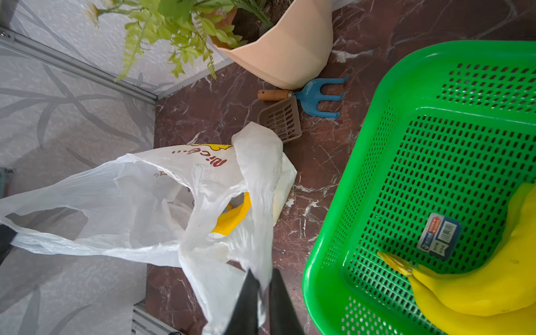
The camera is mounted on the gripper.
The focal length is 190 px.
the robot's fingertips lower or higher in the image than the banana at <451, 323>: higher
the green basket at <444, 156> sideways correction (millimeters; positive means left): -259
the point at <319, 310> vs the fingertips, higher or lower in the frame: lower
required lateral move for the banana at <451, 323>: right
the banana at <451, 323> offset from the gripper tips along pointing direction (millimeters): 47
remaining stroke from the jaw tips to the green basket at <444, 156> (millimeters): 188
